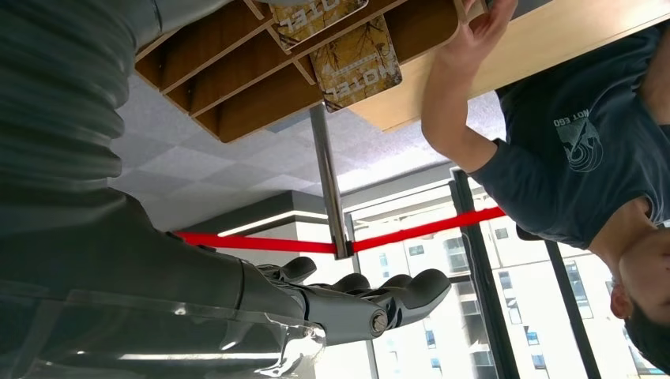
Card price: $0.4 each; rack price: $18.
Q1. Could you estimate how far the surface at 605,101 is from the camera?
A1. 61.3cm.

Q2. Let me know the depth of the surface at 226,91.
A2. 24.2cm.

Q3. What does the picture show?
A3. An upside-down indoor view shows a dark robotic hand near a wooden rack with patterned cards, a red barrier strap, and a person in a dark T-shirt by large windows.

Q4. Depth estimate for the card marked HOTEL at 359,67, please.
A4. 21.3cm.

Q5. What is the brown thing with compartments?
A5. A wooden rack

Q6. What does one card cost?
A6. $0.4

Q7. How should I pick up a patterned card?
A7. Grip it lightly by its edges and slide it out without bending it.

